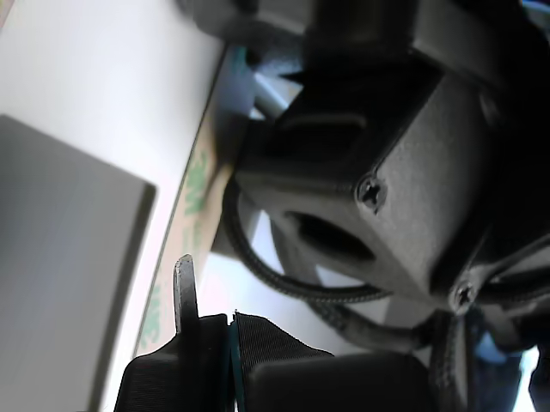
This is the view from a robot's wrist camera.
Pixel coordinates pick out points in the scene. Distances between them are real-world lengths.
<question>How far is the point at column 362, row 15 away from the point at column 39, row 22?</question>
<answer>87 mm</answer>
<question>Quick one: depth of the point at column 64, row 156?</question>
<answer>153 mm</answer>
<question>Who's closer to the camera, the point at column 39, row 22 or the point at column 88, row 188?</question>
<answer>The point at column 39, row 22</answer>
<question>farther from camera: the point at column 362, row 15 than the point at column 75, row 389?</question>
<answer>Nope</answer>
